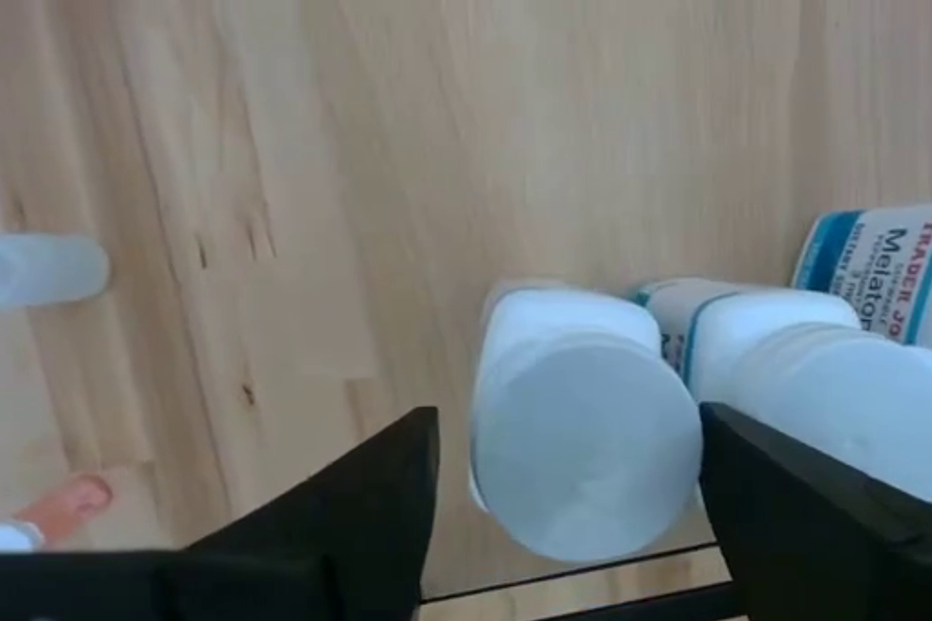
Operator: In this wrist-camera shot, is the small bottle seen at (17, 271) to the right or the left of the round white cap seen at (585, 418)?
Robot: left
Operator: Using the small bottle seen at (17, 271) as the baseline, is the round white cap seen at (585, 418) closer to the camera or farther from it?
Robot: closer
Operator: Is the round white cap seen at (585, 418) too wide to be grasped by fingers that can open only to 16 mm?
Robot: yes
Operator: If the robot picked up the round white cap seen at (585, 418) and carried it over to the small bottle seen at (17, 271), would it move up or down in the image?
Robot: up
